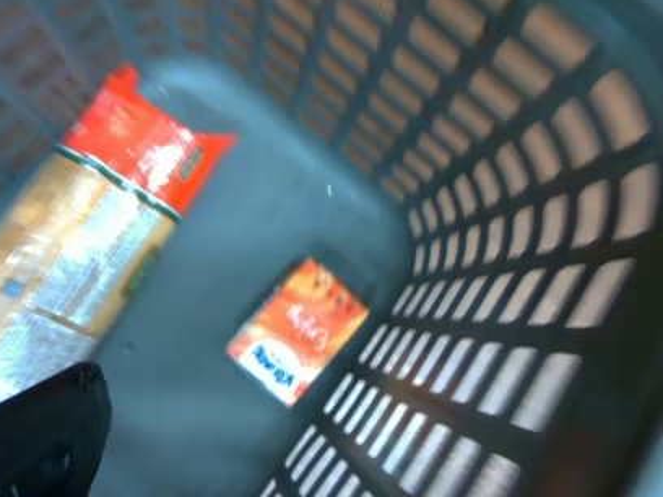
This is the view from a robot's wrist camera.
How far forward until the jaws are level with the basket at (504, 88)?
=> Estimated 152 millimeters.
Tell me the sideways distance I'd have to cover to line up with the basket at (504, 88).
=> Probably 53 millimeters right.
